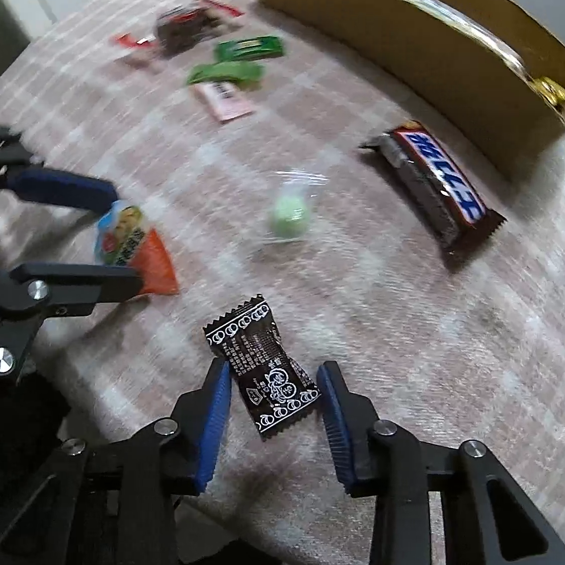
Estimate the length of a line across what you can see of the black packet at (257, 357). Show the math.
True size ≈ 5.1 cm
Edges: (230, 311), (295, 422)
Size in pixels = √((295 − 230)² + (422 − 311)²) = 129 px
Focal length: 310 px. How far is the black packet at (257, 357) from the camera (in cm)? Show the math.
Distance from the camera = focal length × true size / size in pixels = 310 × 5.1 / 129 = 12.3 cm
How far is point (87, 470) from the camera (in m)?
0.060
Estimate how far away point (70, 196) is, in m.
0.121
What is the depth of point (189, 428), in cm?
8.0
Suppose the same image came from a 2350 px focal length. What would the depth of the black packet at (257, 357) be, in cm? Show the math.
Distance from the camera = focal length × true size / size in pixels = 2350 × 5.1 / 129 = 92.9 cm
